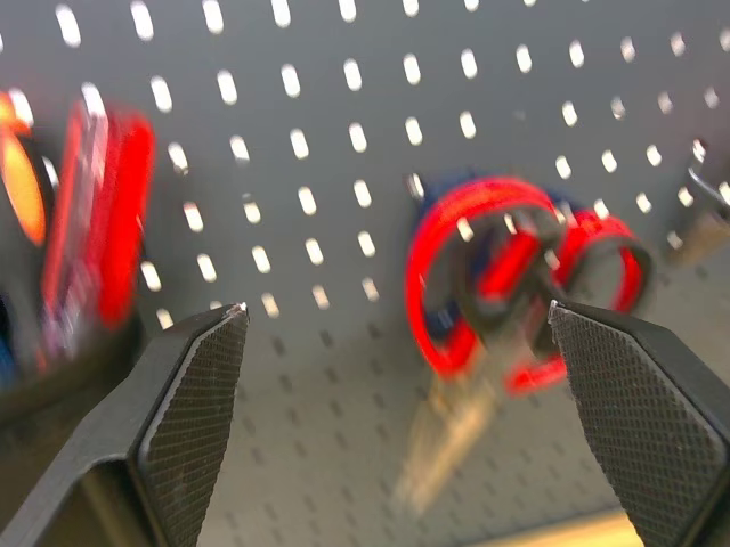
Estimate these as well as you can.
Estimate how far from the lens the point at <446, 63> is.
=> ~16 centimetres.
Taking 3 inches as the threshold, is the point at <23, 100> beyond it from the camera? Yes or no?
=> Yes.
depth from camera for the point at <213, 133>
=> ~16 centimetres.
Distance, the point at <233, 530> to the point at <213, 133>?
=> ~23 centimetres.
